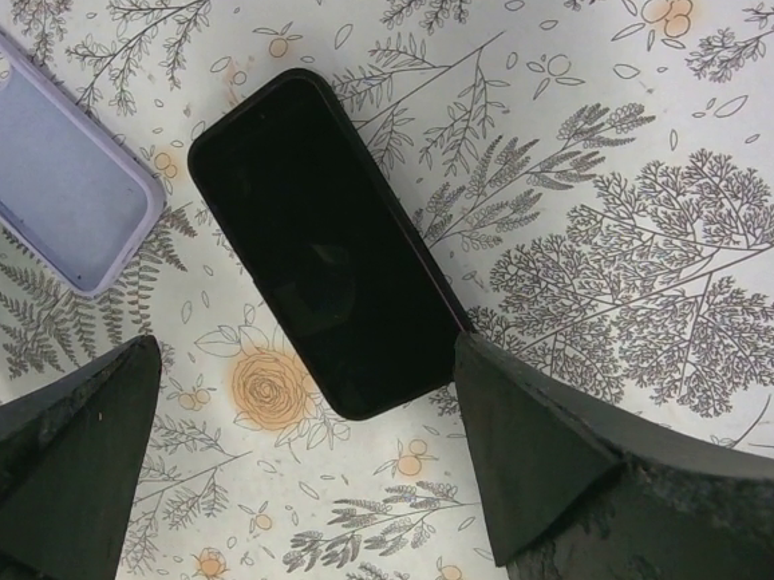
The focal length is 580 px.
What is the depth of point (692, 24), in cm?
20.9
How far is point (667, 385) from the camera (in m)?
0.24
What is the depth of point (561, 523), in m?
0.09
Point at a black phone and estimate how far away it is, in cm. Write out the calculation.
Pixel: (300, 198)
Edges: (242, 103), (417, 395)
Span in the image = sqrt((417 - 242)^2 + (395 - 103)^2) = 340 px
Real span: about 15.0 cm
Distance from the camera = focal length * real span / span in the image = 580 * 15.0 / 340 = 25.6 cm
